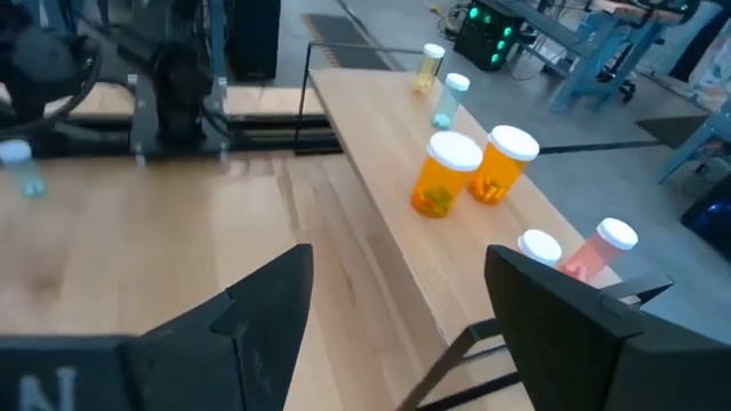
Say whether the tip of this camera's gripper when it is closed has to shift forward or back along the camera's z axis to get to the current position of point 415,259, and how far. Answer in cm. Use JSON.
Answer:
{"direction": "forward", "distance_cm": 18.4}

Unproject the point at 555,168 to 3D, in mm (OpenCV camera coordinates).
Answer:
(1286, -224, 2439)

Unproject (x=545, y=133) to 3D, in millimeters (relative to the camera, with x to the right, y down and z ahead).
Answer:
(1393, -526, 2790)

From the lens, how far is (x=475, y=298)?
278mm

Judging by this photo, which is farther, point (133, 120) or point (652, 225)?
point (652, 225)

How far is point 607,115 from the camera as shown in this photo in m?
3.343

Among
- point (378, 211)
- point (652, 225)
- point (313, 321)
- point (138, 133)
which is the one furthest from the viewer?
point (652, 225)

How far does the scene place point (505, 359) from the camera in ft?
1.350

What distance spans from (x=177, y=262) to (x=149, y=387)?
0.411 metres

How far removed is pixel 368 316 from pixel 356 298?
0.025m

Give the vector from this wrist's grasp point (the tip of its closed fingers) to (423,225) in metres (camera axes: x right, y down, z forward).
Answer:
(0.042, 0.002, 0.215)

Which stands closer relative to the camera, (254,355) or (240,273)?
(254,355)

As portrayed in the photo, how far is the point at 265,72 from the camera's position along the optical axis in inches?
92.52

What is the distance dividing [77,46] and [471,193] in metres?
0.394

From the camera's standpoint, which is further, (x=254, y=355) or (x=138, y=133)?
(x=138, y=133)

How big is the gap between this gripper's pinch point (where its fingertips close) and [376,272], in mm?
355

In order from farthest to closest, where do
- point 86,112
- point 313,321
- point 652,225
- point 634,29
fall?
1. point 634,29
2. point 652,225
3. point 86,112
4. point 313,321

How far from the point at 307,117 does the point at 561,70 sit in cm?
362.7

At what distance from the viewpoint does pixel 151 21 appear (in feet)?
1.406

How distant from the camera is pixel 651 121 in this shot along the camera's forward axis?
3491 millimetres

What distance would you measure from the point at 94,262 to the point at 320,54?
8.878ft

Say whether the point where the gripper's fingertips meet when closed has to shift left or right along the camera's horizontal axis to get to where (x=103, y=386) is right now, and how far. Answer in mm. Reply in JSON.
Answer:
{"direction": "left", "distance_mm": 35}

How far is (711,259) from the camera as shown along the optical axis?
2.058 metres

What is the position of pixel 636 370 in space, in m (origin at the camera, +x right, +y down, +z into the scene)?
(0.042, 0.026, 0.056)

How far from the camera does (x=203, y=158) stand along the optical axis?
0.535 meters

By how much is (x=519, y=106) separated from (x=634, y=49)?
1.258m

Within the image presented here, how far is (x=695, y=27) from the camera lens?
3820 mm
